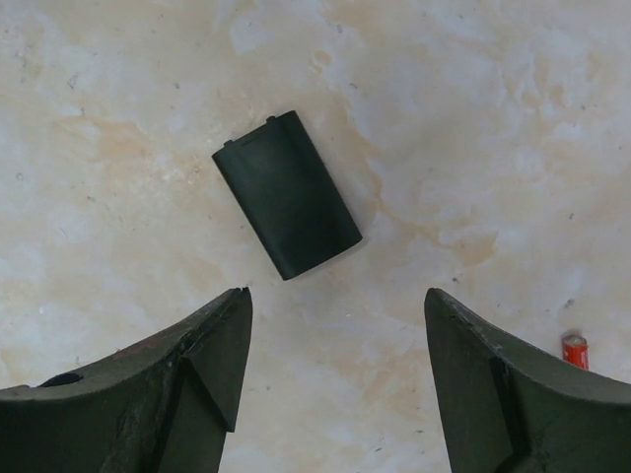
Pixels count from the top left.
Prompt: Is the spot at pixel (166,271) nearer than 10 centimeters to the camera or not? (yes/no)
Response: no

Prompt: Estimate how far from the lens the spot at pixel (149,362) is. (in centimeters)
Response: Estimated at 9 centimeters.

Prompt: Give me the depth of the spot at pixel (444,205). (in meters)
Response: The spot at pixel (444,205) sits about 0.19 meters away.

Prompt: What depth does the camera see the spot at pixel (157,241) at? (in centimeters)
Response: The depth is 19 centimeters.

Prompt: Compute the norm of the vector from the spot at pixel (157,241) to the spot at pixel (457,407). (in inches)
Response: About 6 inches, straight-line.

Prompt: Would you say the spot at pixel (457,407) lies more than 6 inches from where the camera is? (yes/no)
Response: no

